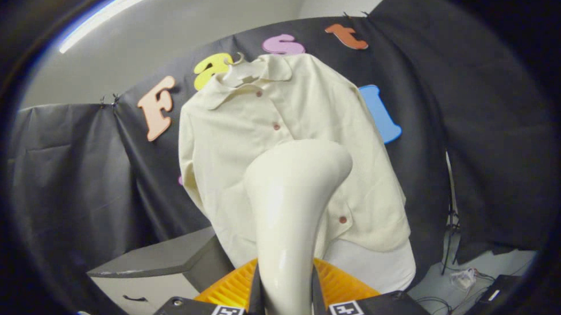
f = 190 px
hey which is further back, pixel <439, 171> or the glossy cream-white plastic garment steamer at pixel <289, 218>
pixel <439, 171>

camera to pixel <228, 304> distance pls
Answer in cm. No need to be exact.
6 centimetres

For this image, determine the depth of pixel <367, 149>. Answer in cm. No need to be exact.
38 centimetres

